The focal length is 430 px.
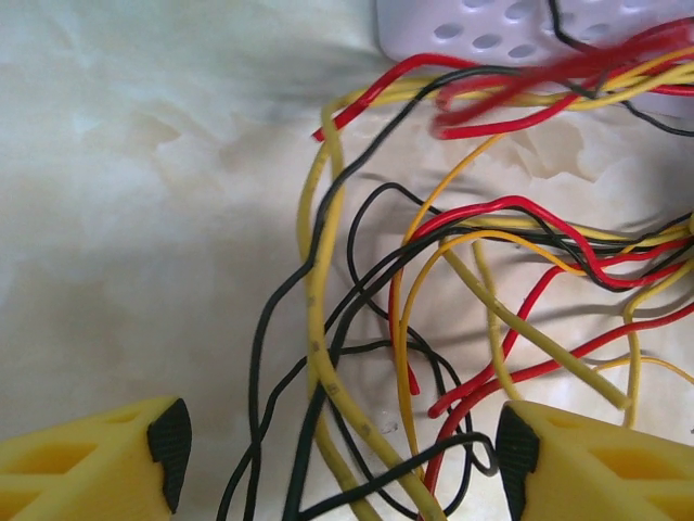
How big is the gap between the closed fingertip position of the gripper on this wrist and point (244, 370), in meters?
0.036

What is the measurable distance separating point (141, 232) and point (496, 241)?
117mm

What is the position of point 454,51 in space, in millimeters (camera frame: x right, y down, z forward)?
(40, -74, 148)

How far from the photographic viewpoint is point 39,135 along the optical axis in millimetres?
109

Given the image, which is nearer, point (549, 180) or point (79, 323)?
point (79, 323)

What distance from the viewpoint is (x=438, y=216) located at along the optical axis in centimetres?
14.2

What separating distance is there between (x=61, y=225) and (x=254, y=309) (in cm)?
5.4

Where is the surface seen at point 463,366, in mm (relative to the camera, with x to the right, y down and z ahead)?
(41, 34, 141)

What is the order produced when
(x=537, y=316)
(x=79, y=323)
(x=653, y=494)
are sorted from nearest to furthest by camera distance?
(x=653, y=494), (x=79, y=323), (x=537, y=316)

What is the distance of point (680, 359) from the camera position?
0.583 ft

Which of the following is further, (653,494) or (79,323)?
(79,323)

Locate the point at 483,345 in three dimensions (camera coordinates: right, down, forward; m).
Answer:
(0.049, 0.028, 0.145)

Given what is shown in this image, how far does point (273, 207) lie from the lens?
12.8 cm

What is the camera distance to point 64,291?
0.346ft

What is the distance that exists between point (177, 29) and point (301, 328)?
97 millimetres

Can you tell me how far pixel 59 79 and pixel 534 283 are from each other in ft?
0.538

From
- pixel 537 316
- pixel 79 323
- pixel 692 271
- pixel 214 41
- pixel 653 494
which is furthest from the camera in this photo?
pixel 692 271

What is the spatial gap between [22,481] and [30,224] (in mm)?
69

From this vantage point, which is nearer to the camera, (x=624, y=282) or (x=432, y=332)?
(x=432, y=332)

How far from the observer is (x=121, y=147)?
0.116m

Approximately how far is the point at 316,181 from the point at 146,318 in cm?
6.0

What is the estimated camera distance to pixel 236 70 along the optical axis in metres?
0.132

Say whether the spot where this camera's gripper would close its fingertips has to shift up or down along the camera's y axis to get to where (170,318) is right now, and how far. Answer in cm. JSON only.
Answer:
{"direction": "up", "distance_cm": 2.0}

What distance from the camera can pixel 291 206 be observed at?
0.426 ft

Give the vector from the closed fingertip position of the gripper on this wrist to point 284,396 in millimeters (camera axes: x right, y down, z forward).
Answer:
(-16, 3, 26)

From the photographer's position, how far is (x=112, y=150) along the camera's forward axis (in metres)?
0.115

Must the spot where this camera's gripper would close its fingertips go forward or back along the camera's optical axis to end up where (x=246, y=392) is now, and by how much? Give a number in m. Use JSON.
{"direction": "forward", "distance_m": 0.022}
